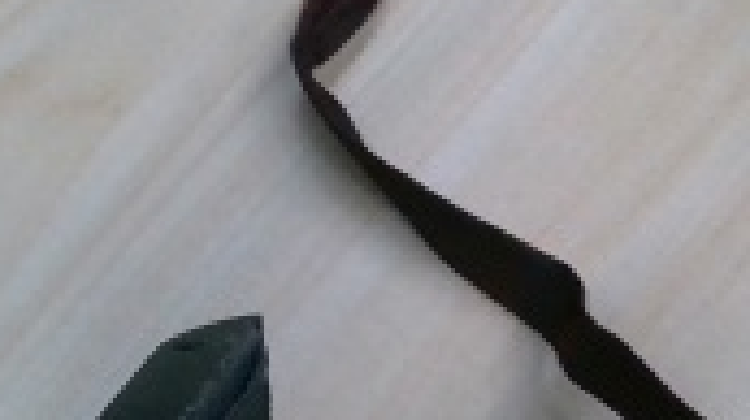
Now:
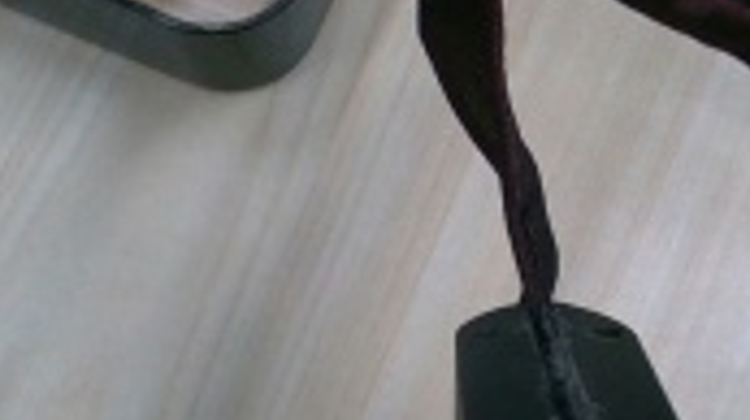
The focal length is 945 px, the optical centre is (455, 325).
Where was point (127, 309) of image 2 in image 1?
[177, 38]
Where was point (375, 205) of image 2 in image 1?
[461, 10]
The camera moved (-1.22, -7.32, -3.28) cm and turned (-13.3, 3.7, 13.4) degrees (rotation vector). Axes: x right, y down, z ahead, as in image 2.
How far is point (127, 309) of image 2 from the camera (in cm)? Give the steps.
In image 1: (177, 38)
Lens distortion: small
With the camera's turn undone = (177, 38) rotated by (13.3, -3.7, -13.4) degrees = (-16, -141)
Disparity in y = -141 - 309 = -450 px
Pixels from centre = -141 - 325 = -466 px
Depth = (focal length * move down - pixels from centre * move ahead) / disparity = (945 * (-7.32) - (-466) * (-3.28)) / (-450) = (-6917.4 - 1528.48) / (-450) = -8445.88 / (-450) = 18.8 cm
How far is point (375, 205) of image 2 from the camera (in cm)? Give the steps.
In image 1: (461, 10)
Lens distortion: small
With the camera's turn undone = (461, 10) rotated by (13.3, -3.7, -13.4) degrees = (288, -243)
Disparity in y = -243 - 205 = -448 px
Pixels from centre = -243 - 325 = -568 px
Depth = (focal length * move down - pixels from centre * move ahead) / disparity = (945 * (-7.32) - (-568) * (-3.28)) / (-448) = (-6917.4 - 1863.04) / (-448) = -8780.44 / (-448) = 19.6 cm
